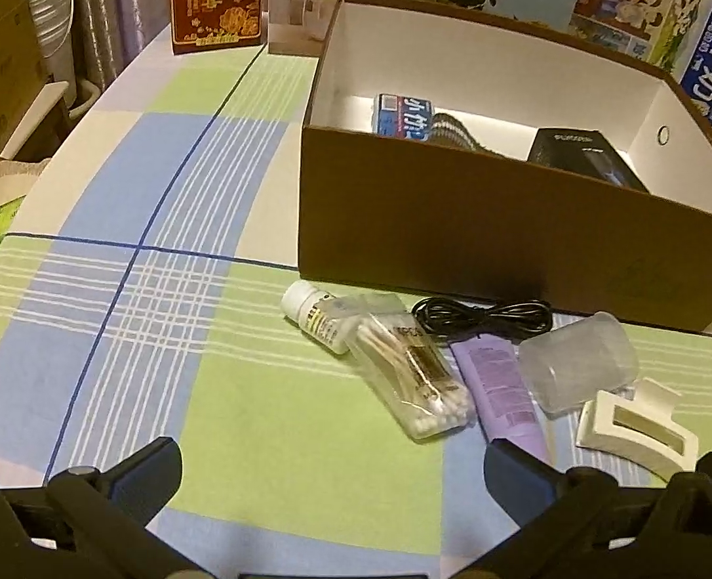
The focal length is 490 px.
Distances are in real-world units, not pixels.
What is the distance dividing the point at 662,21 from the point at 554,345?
0.48 meters

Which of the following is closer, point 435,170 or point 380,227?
point 435,170

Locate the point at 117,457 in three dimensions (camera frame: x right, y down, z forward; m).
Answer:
(-0.130, 0.090, 0.233)

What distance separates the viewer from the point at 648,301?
315 mm

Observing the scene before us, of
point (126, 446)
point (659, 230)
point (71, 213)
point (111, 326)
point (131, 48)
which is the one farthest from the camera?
point (131, 48)

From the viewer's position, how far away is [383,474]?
24.9cm

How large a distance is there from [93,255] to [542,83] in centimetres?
43.2

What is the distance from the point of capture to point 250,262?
330 millimetres

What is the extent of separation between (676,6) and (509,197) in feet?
1.54

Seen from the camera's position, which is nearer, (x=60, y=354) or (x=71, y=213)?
(x=60, y=354)

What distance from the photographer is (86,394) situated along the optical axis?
0.25 m

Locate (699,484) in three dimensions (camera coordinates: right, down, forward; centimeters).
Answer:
(7.1, 3.8, 7.6)

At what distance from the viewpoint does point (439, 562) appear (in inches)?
8.64

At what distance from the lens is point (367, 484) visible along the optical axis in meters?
0.24

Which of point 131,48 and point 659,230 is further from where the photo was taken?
point 131,48

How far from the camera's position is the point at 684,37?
456 millimetres

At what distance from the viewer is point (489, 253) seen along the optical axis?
29.2cm

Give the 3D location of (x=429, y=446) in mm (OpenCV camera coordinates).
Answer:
(42, 87, 263)

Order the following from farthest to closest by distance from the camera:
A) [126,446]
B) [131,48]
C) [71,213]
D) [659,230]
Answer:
[131,48], [71,213], [659,230], [126,446]

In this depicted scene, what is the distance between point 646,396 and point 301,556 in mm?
226

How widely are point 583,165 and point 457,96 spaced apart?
152mm

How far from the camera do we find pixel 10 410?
23.6 cm

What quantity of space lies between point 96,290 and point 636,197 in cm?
34.3
